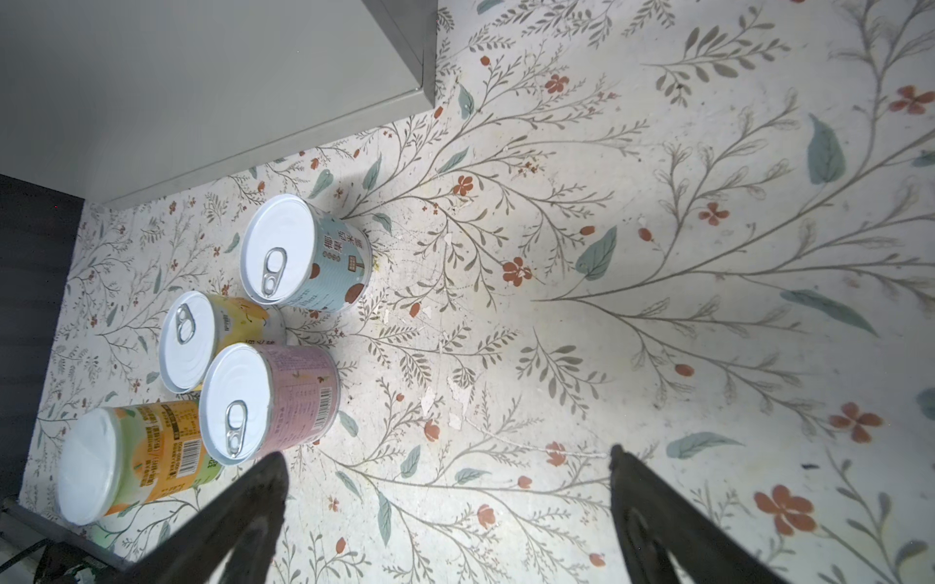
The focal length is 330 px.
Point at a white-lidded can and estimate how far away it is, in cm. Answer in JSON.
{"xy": [307, 264], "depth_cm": 21.7}
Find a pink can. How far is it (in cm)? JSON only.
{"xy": [271, 394], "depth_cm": 20.9}
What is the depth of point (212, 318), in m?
0.247
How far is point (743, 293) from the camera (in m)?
0.164
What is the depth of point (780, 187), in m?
0.165
